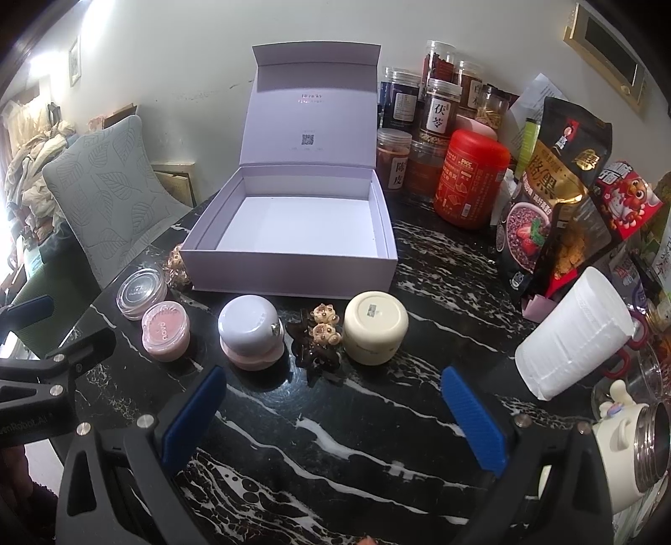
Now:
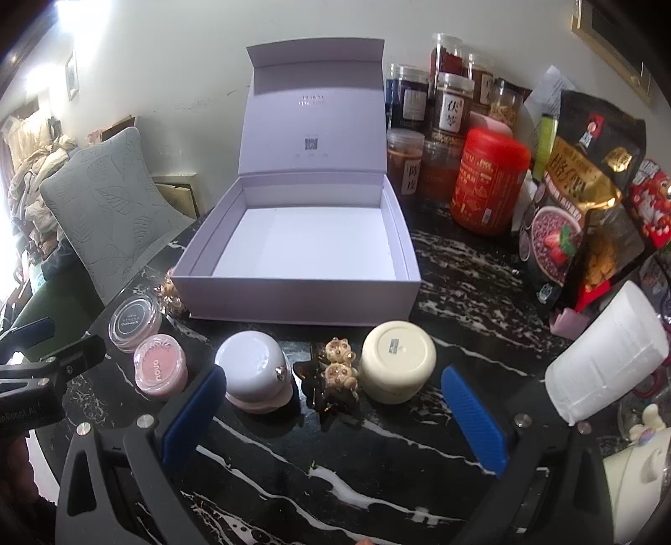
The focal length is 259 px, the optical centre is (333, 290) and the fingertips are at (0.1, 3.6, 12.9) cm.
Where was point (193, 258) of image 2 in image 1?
[198, 236]
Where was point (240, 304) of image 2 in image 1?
[239, 277]
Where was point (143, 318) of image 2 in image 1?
[150, 288]
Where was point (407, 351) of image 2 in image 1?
[383, 314]
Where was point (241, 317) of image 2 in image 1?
[239, 289]
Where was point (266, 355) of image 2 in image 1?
[263, 313]
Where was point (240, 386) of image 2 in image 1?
[239, 339]
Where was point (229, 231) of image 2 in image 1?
[230, 215]
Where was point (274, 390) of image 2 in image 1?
[268, 345]
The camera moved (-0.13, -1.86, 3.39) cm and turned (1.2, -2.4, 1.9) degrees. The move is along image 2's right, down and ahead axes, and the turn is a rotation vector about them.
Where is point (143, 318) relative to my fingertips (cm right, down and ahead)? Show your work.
Match in image 1: (150, 288)
Lens distortion: too large to triangulate
Depth ~ 20.2 cm
Right of the camera ~ -18.7 cm
Down from the camera ~ 2.8 cm
From the fingertips = (right, down, depth) - fingertips = (-18.7, 2.8, 20.2) - (0.1, 3.6, 12.9) = (-18.8, -0.8, 7.3) cm
Between the fingers? no
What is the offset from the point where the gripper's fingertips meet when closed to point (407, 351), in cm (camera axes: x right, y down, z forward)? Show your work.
Match in image 1: (383, 314)
Lens distortion: too large to triangulate
Depth ~ 16.6 cm
Right of the camera ~ 5.0 cm
Down from the camera ~ 4.1 cm
From the fingertips = (right, down, depth) - fingertips = (5.0, 4.1, 16.6) - (0.1, 3.6, 12.9) = (4.9, 0.5, 3.7) cm
Between the fingers? no
